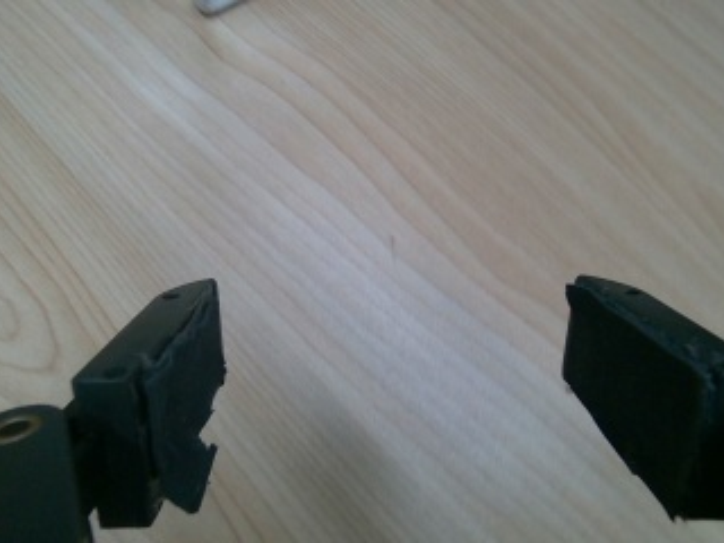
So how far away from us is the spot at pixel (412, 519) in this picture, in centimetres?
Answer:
Approximately 14.1 centimetres.
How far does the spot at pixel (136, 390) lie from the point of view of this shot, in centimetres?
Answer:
That's 6.4 centimetres.
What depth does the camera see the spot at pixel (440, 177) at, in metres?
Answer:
I'd estimate 0.191 metres.
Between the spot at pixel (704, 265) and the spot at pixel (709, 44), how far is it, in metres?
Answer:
approx 0.153 metres
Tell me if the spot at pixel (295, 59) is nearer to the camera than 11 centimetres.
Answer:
no
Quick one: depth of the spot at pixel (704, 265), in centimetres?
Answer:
The camera is 21.0 centimetres from the spot at pixel (704, 265).
